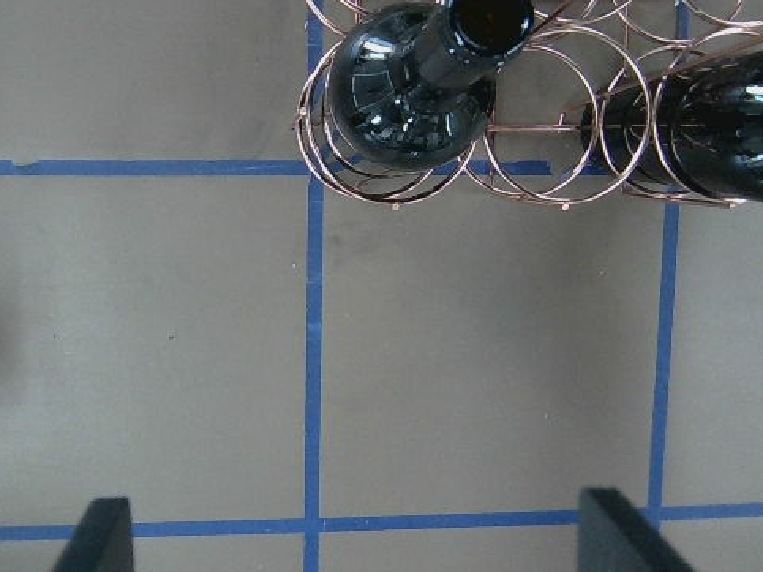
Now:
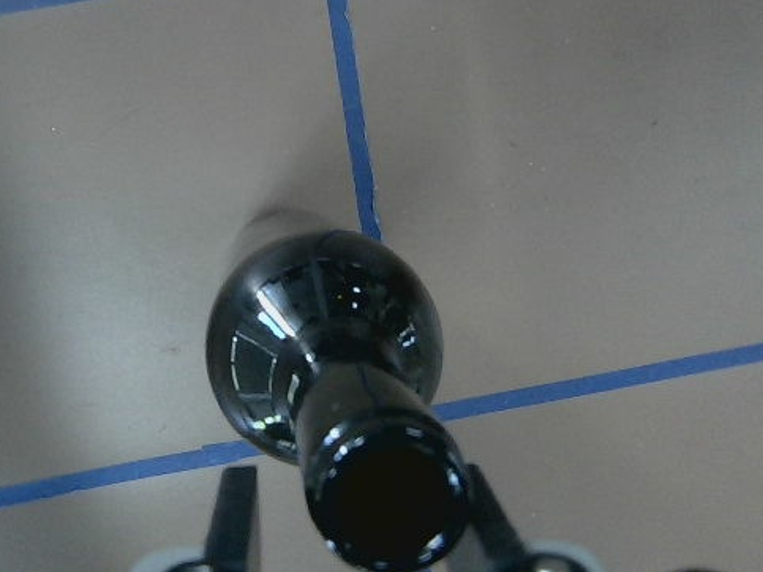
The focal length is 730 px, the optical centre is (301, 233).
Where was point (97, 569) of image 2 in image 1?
out of view
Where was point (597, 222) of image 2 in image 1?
[118, 406]
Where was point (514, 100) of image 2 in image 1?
[59, 303]
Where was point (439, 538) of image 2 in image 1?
moved
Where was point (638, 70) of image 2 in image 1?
[163, 294]
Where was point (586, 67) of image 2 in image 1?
[121, 286]
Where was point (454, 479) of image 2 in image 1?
on the gripper
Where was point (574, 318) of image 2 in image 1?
[91, 478]
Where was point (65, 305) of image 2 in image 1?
out of view
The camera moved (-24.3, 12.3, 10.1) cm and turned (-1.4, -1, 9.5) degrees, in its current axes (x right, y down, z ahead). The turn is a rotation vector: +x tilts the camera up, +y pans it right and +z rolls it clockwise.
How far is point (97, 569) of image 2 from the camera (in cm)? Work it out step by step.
Same point in image 1: out of view, so can't triangulate
Estimated depth ≈ 37.8 cm
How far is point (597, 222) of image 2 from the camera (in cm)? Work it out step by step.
Same point in image 1: (118, 406)
Lens distortion: small
Corrected for the turn = (118, 406) rotated by (1.4, 1, -9.5) degrees = (162, 413)
Disparity in x = 162 - 597 = -435 px
Pixels from centre = 162 - 301 = -139 px
Depth = (focal length · move right - pixels from centre · move ahead) / disparity = (730 · (-24.3) - (-139) · 10.1) / (-435) = (-17739 - (-1403.9)) / (-435) = -16335.1 / (-435) = 37.6 cm
